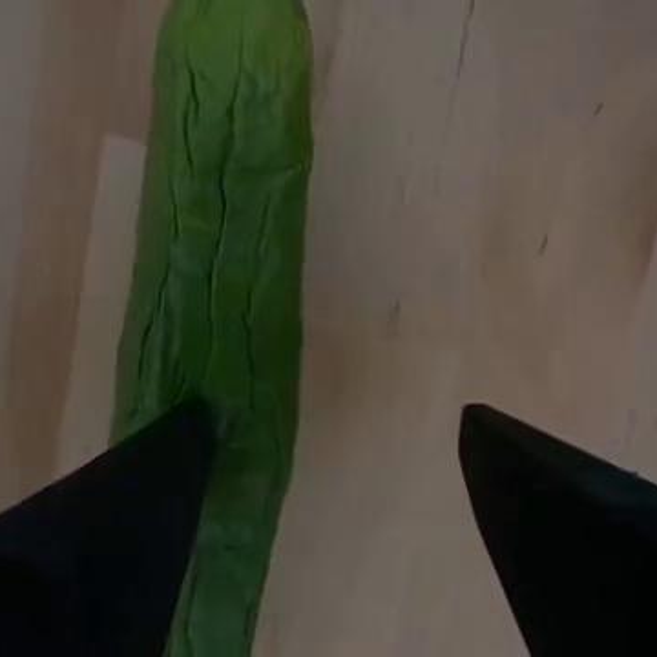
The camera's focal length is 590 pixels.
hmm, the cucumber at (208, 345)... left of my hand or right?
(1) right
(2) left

(2) left

